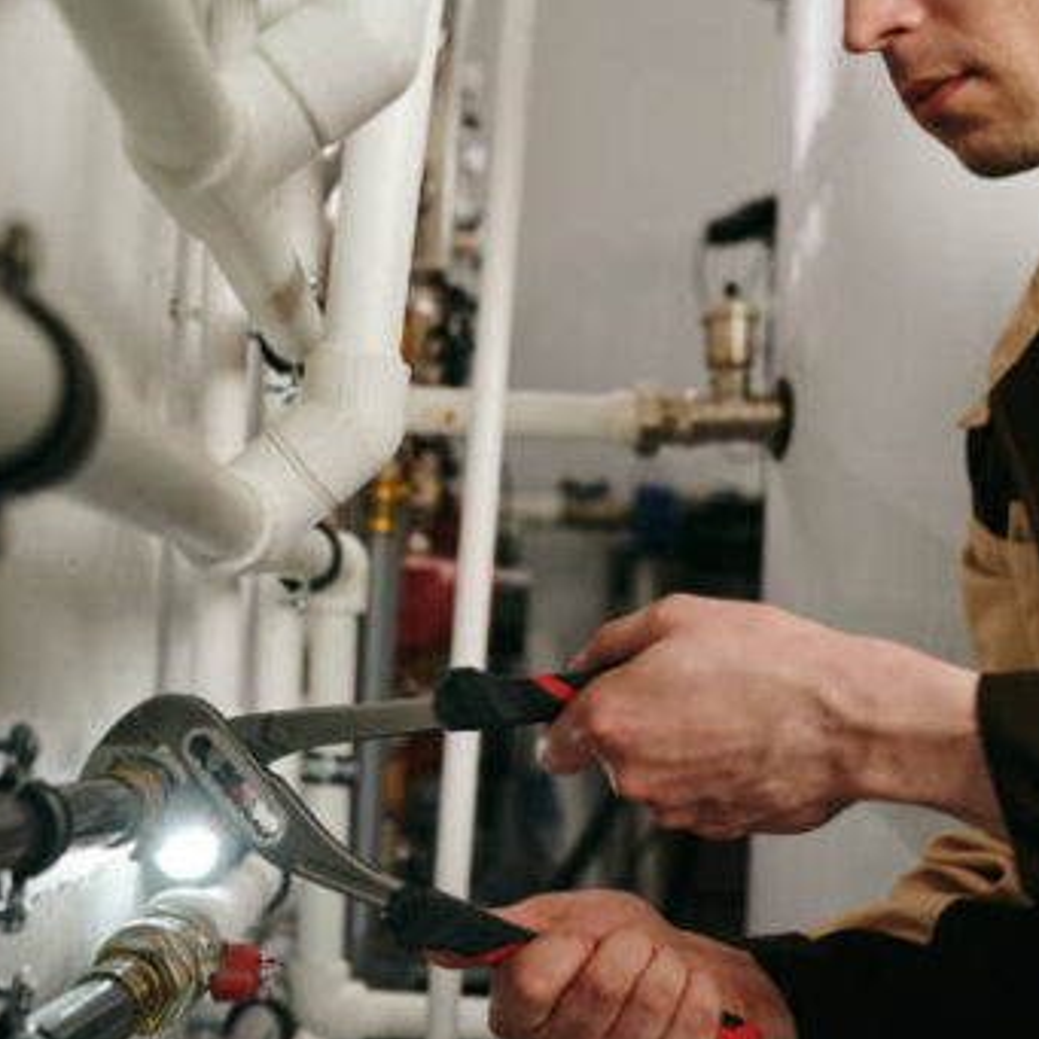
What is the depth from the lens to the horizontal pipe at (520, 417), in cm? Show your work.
Edge pixels: (406, 407), (638, 418)
Actual size across the line of sight ≈ 25.2 cm
Size in the image = √((638 - 406)² + (418 - 407)²) = 232 px
Focal length ≈ 1040 px
Distance = focal length × actual size / size in the image = 1040 × 25.2 / 232 = 113.0 cm
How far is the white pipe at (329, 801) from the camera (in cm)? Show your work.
Edge pixels: (343, 535), (320, 952)
Actual size across the line of sight ≈ 35.3 cm
Size in the image = √((343 - 320)² + (952 - 535)²) = 418 px
Distance = focal length × actual size / size in the image = 1040 × 35.3 / 418 = 87.8 cm
